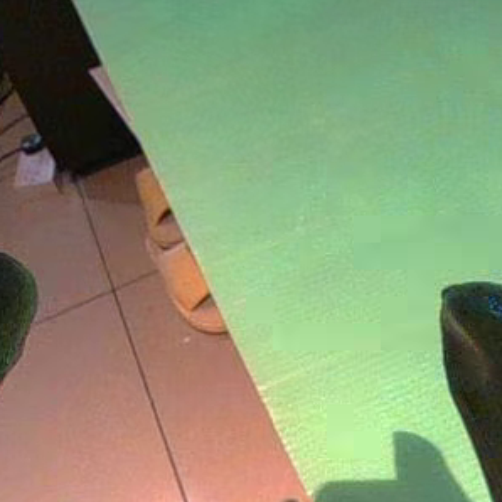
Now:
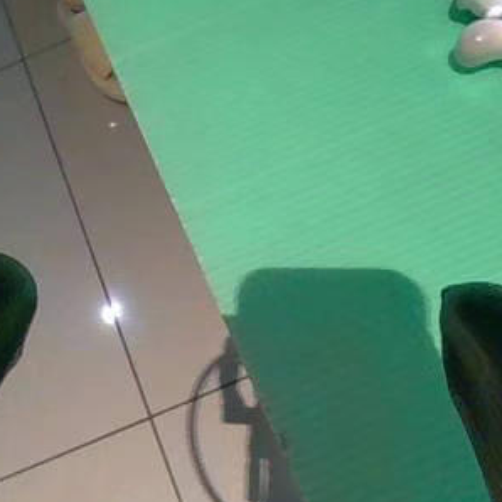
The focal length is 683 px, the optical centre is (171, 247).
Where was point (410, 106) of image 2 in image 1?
out of view
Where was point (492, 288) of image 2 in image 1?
on the gripper
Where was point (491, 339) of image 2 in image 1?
on the gripper
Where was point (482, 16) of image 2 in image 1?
out of view
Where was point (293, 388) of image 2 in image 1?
out of view
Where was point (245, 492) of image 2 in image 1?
out of view
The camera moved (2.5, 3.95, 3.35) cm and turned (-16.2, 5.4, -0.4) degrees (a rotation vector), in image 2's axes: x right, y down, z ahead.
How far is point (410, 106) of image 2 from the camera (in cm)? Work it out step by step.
Same point in image 1: out of view, so can't triangulate
Depth by eye ≈ 18.5 cm
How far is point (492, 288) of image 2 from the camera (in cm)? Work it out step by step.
Same point in image 1: it moves with the camera, so can't triangulate
Depth by eye ≈ 9.7 cm
